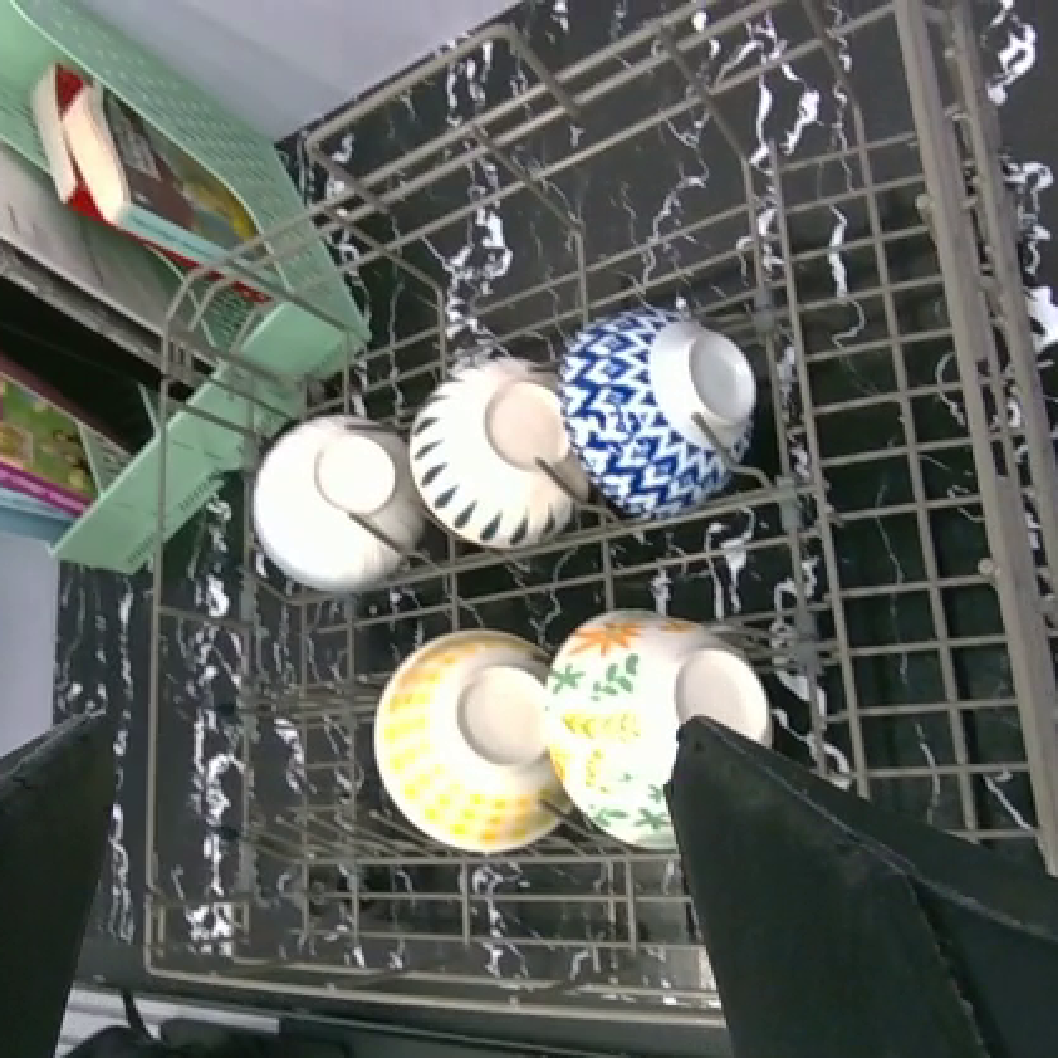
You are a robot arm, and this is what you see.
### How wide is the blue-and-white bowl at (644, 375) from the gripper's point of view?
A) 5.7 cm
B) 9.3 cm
B

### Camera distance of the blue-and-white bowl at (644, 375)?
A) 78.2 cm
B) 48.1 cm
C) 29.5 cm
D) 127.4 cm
B

